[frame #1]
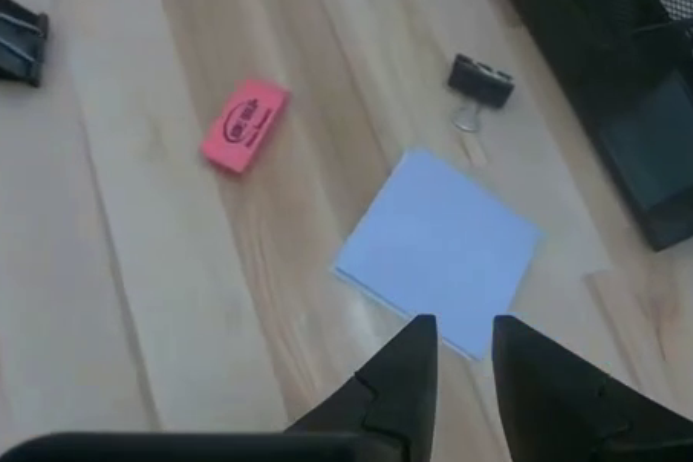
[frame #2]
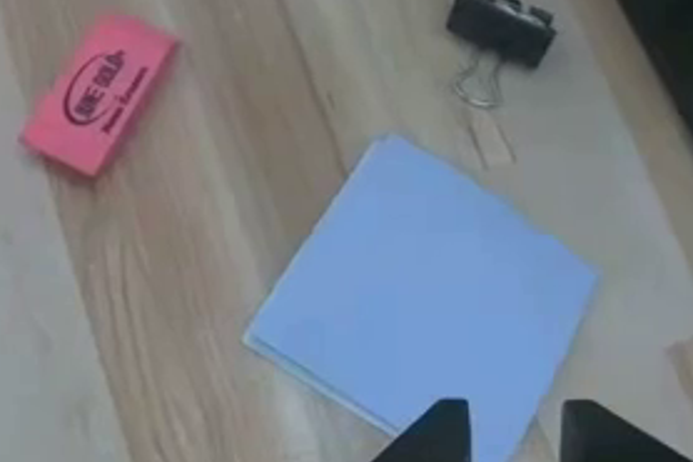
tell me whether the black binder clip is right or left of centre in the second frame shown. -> Right
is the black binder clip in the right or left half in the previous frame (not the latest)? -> Right
